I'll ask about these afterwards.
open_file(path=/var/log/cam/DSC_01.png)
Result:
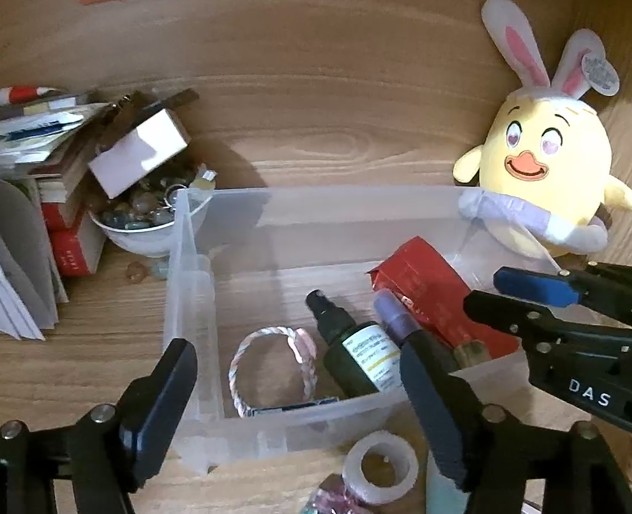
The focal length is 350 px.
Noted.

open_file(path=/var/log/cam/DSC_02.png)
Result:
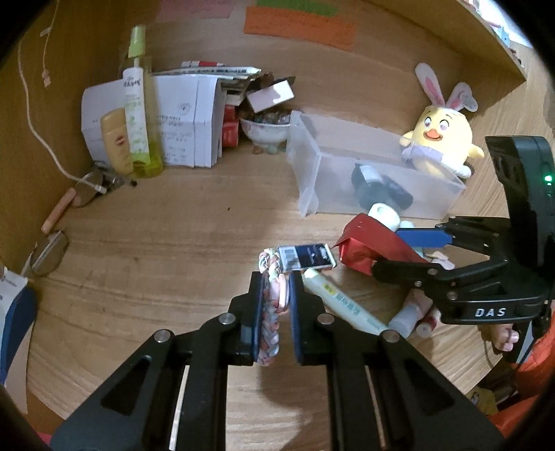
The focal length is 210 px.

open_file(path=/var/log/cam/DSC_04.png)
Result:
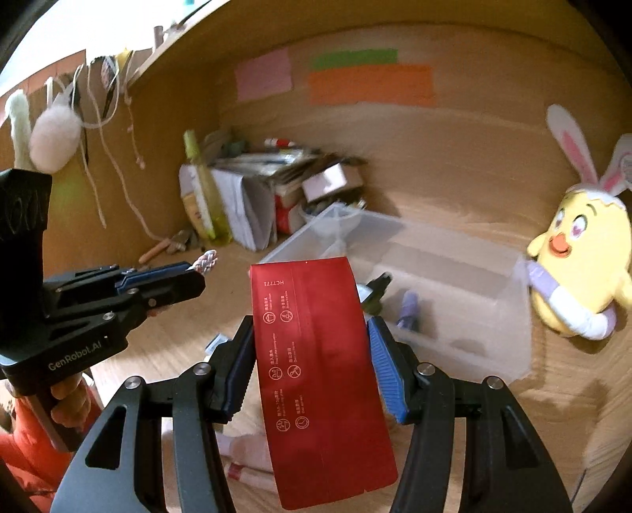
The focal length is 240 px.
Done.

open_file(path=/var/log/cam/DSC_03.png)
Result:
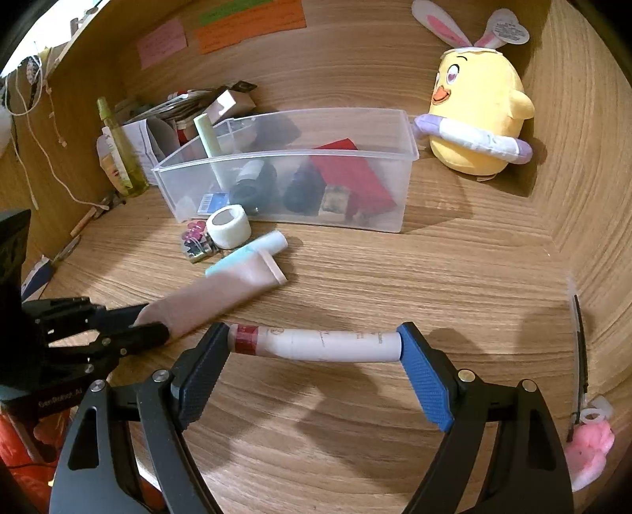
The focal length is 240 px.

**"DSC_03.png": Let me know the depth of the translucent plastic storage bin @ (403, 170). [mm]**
By my estimate, the translucent plastic storage bin @ (403, 170) is 154 millimeters from the camera.

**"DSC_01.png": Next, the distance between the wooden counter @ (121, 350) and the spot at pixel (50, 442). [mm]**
In the real scene, the wooden counter @ (121, 350) and the spot at pixel (50, 442) are separated by 163 millimeters, point to point.

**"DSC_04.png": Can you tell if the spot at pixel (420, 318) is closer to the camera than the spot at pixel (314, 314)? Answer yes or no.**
No

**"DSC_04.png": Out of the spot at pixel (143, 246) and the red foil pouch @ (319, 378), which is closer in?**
Of the spot at pixel (143, 246) and the red foil pouch @ (319, 378), the lower depth value goes to the red foil pouch @ (319, 378).

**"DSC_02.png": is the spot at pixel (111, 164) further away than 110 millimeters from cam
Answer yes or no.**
Yes

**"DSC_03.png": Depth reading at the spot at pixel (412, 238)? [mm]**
The spot at pixel (412, 238) sits 195 millimeters from the camera.

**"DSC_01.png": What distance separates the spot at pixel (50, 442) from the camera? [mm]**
The spot at pixel (50, 442) is at a depth of 59 millimeters.

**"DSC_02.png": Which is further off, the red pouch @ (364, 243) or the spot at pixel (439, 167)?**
Depth comparison of the red pouch @ (364, 243) and the spot at pixel (439, 167): the farther is the spot at pixel (439, 167).

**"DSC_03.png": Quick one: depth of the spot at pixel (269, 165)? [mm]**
By my estimate, the spot at pixel (269, 165) is 181 millimeters from the camera.

